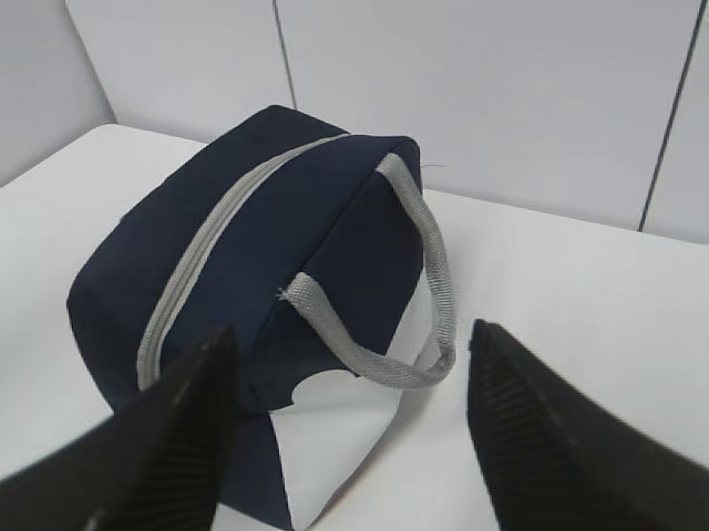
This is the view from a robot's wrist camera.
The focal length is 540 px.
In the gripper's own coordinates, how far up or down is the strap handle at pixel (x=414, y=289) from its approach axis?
The up/down offset of the strap handle at pixel (x=414, y=289) from the tool axis, in the gripper frame, is 98 millimeters down.
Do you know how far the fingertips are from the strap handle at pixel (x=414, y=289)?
Around 234 millimeters to the strap handle at pixel (x=414, y=289).
